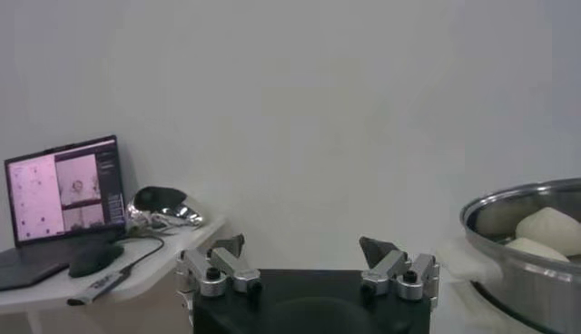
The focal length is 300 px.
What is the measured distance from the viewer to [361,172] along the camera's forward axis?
698mm

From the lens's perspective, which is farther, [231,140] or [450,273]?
[231,140]

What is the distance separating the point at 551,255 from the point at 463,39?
19.41 inches

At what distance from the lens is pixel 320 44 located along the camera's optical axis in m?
0.680

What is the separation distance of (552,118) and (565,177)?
5.05 inches

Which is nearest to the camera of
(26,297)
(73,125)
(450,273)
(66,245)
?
(450,273)

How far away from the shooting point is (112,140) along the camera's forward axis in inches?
30.03

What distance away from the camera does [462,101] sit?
0.646 m

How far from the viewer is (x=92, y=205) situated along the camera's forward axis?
2.549 feet

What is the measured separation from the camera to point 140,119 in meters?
0.772

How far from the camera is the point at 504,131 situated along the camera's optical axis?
639mm

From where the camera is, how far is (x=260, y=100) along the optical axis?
716 mm

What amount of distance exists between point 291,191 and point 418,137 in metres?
0.317

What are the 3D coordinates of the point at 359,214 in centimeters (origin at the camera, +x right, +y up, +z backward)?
(16.0, -11.0, -71.1)

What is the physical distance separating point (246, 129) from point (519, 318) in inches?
23.73

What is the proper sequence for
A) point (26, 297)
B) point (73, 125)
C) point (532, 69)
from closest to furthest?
point (26, 297) < point (532, 69) < point (73, 125)

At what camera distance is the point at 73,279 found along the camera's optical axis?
20.34 inches

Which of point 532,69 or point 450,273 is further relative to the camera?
point 532,69

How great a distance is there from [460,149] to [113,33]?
2.924 ft

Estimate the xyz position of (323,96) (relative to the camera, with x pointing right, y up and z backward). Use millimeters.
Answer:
(73, 166, -692)

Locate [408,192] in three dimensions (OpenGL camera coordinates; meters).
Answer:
(0.270, -0.056, -0.687)

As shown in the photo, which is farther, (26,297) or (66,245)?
(66,245)

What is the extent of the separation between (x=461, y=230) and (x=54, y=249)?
3.167ft
